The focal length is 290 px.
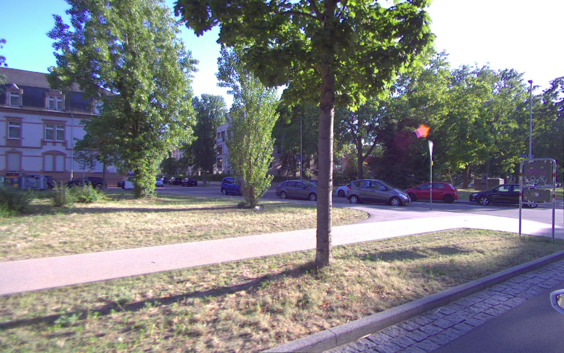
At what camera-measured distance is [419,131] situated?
1076 inches

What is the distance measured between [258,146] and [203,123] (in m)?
41.4

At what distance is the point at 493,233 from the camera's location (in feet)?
28.5

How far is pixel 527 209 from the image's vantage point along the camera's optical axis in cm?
1535

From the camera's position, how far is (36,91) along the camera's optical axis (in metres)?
36.5

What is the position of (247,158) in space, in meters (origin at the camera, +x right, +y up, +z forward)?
(-1.50, 0.82, 11.98)

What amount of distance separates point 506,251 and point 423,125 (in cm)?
2526

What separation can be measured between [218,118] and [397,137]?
51.0 meters

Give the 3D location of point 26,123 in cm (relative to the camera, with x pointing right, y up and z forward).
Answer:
(-3207, 655, 3600)

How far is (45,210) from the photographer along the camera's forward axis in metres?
9.18

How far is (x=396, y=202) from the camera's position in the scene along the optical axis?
17.3 m

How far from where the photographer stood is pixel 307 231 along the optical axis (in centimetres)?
780

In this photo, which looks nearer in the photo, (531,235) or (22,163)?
(531,235)

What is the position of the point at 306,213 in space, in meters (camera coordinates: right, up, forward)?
(0.85, -1.26, 10.94)

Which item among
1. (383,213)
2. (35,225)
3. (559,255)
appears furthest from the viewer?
(383,213)

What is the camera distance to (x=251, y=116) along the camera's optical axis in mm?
11548

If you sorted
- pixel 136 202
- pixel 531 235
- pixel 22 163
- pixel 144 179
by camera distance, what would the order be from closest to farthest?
pixel 531 235 → pixel 136 202 → pixel 144 179 → pixel 22 163

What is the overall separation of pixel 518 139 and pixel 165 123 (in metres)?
38.2

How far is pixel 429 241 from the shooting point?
23.7 feet

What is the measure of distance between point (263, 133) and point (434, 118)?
25.1m

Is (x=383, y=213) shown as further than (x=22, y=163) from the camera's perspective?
No

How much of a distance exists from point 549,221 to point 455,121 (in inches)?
987

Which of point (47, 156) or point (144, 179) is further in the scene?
point (47, 156)
